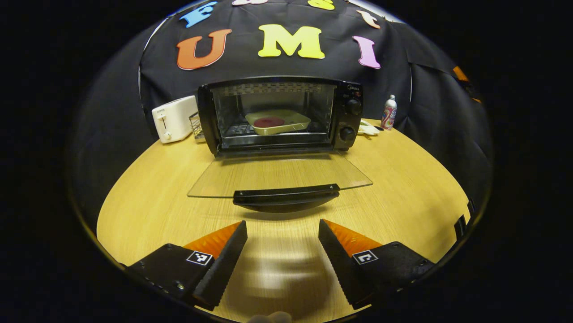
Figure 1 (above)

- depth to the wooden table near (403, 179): 24.4 cm
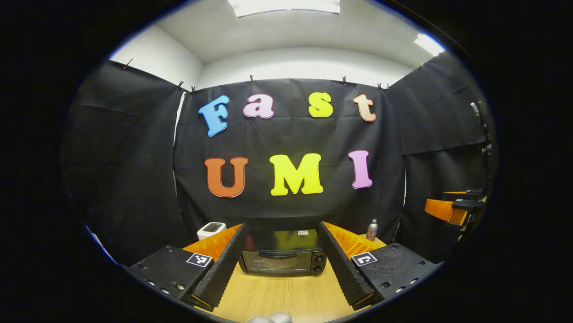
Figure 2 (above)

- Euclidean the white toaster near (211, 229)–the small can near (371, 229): 85.0 cm
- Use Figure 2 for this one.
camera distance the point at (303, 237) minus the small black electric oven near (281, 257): 12.9 cm
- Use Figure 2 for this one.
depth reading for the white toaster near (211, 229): 62.6 cm
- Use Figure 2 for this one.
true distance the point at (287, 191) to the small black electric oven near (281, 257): 50.1 cm
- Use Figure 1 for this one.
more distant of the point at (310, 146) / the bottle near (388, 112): The bottle near (388, 112)
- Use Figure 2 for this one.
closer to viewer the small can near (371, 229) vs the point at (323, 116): The small can near (371, 229)
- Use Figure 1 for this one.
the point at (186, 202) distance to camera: 20.1 cm
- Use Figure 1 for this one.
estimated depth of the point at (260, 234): 16.8 cm
